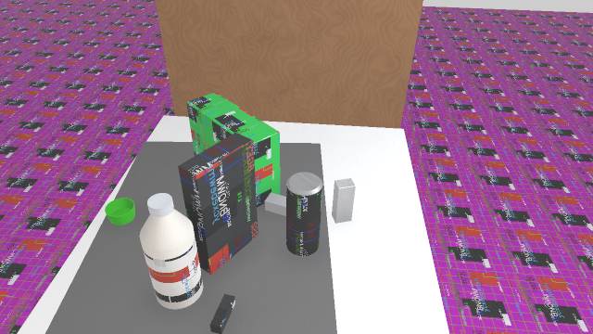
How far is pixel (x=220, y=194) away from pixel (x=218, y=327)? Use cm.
17.5 cm
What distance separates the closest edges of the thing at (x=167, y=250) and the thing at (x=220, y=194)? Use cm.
1.3 cm
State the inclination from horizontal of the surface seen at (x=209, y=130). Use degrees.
90°
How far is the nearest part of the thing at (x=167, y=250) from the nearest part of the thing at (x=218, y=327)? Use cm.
3.8 cm
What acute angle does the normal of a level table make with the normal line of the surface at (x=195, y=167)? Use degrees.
0°
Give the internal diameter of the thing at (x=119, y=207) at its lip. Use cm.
4.6 cm
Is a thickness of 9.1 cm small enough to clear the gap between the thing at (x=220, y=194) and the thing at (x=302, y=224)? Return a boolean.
False
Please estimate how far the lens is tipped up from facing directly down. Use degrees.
54°
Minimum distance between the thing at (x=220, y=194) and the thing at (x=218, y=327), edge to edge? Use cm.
5.4 cm
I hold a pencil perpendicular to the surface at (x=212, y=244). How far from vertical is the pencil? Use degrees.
90°
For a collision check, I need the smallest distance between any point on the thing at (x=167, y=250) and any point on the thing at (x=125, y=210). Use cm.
14.5 cm
